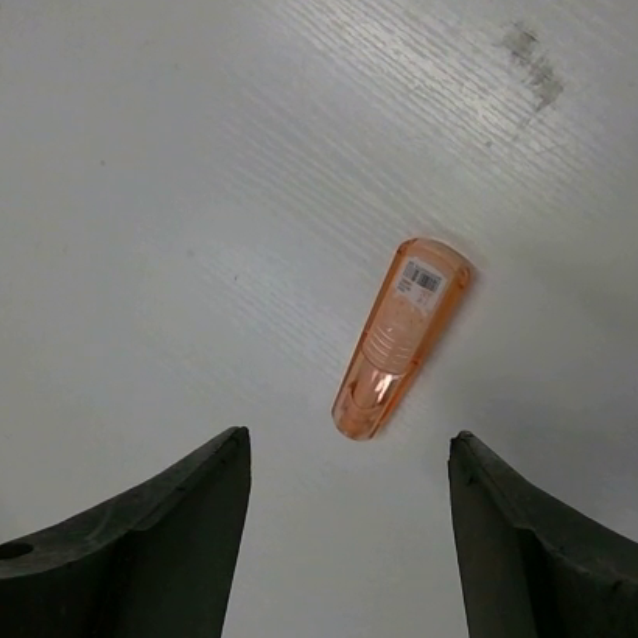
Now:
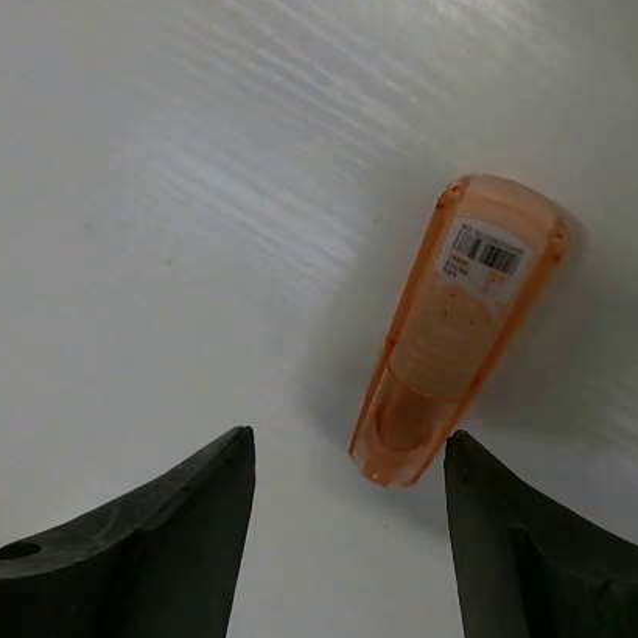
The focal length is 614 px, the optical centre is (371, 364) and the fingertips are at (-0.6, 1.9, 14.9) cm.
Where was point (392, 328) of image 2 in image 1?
[366, 324]
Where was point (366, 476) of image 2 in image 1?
[340, 431]
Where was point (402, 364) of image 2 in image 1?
[370, 349]
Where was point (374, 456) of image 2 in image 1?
[348, 415]
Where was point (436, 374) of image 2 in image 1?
[391, 355]
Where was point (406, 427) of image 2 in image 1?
[371, 392]
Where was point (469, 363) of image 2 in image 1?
[410, 347]
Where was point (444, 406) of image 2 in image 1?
[396, 377]
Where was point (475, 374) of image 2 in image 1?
[414, 354]
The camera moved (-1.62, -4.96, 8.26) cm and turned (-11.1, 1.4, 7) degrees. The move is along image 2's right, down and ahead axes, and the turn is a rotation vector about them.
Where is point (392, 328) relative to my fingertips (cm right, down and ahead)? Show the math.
Match in image 1: (366, 324)
Lens distortion: small
Corrected for the turn = (366, 324) rotated by (11.1, -1.4, -7) degrees = (338, 204)
Shift in y = 204 - 328 = -124 px
Pixels from centre = 204 - 364 = -160 px
Depth = (focal length × move down - pixels from centre × move ahead) / shift = (614 × (-4.96) - (-160) × 8.26) / (-124) = (-3045.44 - (-1321.6)) / (-124) = -1723.84 / (-124) = 13.9 cm
Right of the camera = (x - centre x) × depth / focal length = (392 - 371) × 13.9 / 614 = 0.5 cm
Down from the camera = (y - centre y) × depth / focal length = (328 - 364) × 13.9 / 614 = -0.8 cm
From the fingertips = (right, down, depth) - fingertips = (0.5, -0.8, 13.9) - (-0.6, 1.9, 14.9) = (1.1, -2.7, -1.0) cm
Between the fingers? no
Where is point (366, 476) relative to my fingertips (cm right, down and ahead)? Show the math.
Match in image 1: (340, 431)
Lens distortion: small
Corrected for the turn = (340, 431) rotated by (11.1, -1.4, -7) degrees = (326, 316)
Shift in y = 316 - 476 = -160 px
Pixels from centre = 316 - 364 = -48 px
Depth = (focal length × move down - pixels from centre × move ahead) / shift = (614 × (-4.96) - (-48) × 8.26) / (-160) = (-3045.44 - (-396.48)) / (-160) = -2648.96 / (-160) = 16.6 cm
Right of the camera = (x - centre x) × depth / focal length = (366 - 371) × 16.6 / 614 = -0.1 cm
Down from the camera = (y - centre y) × depth / focal length = (476 - 364) × 16.6 / 614 = 3.0 cm
From the fingertips = (right, down, depth) - fingertips = (-0.1, 3.0, 16.6) - (-0.6, 1.9, 14.9) = (0.5, 1.1, 1.7) cm
Between the fingers? no
